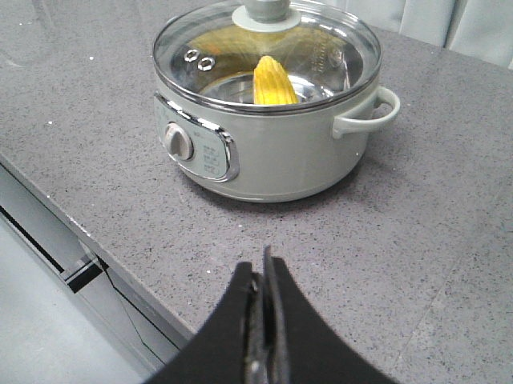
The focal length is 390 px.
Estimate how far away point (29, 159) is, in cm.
50.2
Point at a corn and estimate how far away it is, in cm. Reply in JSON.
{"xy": [273, 88], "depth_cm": 44.0}
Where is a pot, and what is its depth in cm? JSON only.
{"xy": [248, 151], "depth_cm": 36.4}
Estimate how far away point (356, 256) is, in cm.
39.6
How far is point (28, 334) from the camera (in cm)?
118.0
